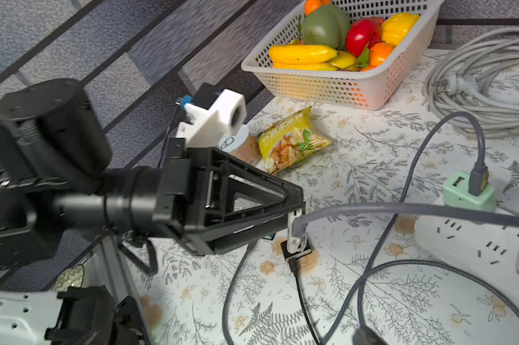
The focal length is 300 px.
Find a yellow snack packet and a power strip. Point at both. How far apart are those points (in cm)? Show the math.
Yellow snack packet: pixel (295, 138), depth ≈ 54.5 cm
Power strip: pixel (462, 238), depth ≈ 32.9 cm
Gap across the image ≈ 18.6 cm
Depth gap = 54.5 - 32.9 = 21.6 cm
Straight-line distance = sqrt(gap across the image^2 + depth gap^2) = sqrt(18.6^2 + 21.6^2) = 28.5 cm
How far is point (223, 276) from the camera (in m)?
0.489
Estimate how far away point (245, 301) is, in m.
0.442
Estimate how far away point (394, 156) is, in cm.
46.9
